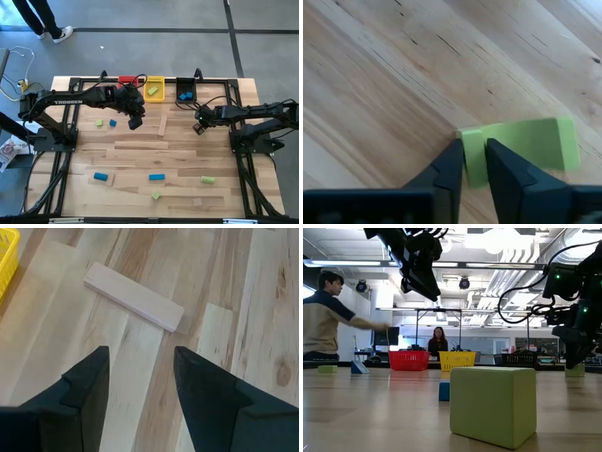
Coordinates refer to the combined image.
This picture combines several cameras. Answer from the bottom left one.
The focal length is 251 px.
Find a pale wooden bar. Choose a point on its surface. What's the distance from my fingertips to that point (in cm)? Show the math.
Where the fingertips would meet: pixel (146, 359), depth ≈ 11.0 cm
Pale wooden bar: pixel (135, 307), depth ≈ 29.0 cm
Ahead = object depth − fingertip depth = 29.0 − 11.0 = 18.0 cm
Right of the fingertips ≈ 0.4 cm
Down from the fingertips ≈ -2.8 cm
Distance = √(ahead² + right² + down²) = √(18.0² + 0.4² + (-2.8)²) = 18.2 cm
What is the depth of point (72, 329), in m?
0.285
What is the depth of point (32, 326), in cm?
28.0
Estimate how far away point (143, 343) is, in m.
0.290
